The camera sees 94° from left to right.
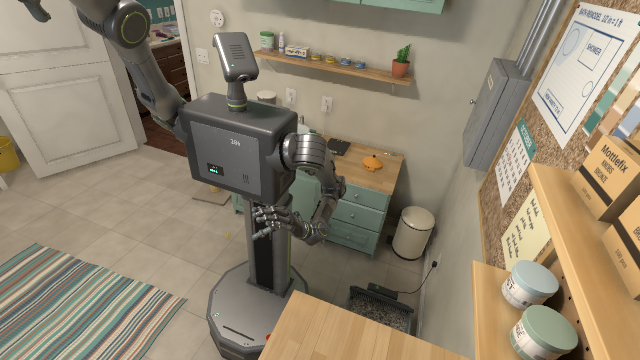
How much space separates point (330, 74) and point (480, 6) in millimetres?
967

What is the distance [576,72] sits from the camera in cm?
80.0

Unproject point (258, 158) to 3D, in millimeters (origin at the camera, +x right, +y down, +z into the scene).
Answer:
(-197, -69, 954)

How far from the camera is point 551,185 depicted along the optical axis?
0.491m

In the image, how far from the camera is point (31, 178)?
2.795m

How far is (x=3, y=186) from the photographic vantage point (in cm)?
262.3

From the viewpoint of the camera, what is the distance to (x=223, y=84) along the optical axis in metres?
2.513

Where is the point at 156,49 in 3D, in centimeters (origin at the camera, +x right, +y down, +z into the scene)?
(-205.3, -163.8, 374.5)

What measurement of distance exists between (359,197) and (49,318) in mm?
2022

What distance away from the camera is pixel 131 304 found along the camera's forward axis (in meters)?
1.890

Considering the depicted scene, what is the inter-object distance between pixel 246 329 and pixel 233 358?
179 mm

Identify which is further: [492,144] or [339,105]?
[339,105]

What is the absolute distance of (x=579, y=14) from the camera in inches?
34.77

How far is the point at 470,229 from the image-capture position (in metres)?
1.407

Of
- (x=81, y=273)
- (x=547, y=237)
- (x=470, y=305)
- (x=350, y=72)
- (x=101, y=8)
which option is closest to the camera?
(x=101, y=8)

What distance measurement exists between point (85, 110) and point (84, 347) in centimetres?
214.9

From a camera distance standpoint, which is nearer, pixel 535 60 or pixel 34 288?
pixel 535 60

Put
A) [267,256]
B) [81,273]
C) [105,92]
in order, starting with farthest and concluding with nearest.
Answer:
[105,92] → [81,273] → [267,256]

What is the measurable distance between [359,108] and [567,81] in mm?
1438

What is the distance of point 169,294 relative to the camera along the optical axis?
1959 millimetres

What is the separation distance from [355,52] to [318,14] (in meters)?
0.340

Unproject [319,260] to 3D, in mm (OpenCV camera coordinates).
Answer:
(-4, 618, 2289)

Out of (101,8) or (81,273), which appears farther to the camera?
(81,273)
